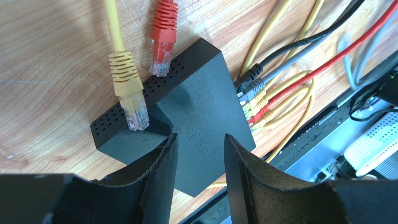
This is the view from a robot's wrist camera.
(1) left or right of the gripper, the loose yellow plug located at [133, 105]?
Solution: left
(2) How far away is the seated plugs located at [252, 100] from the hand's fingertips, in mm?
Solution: 77 mm
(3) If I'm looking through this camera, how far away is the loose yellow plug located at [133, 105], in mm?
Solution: 111 mm
